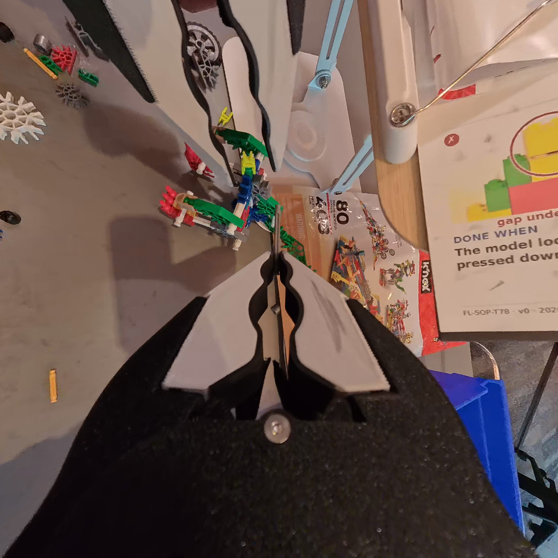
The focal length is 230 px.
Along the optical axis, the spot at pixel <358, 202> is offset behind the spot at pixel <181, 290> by 3.6 inches.
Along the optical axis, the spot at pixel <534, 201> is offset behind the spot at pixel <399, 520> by 2.9 inches.
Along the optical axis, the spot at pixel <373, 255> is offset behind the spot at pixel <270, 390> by 2.6 inches.
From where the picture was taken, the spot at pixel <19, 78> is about 7.6 inches away.
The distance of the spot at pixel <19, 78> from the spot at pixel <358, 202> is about 14.0 inches.
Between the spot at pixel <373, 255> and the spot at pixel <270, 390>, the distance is 8.9 inches.
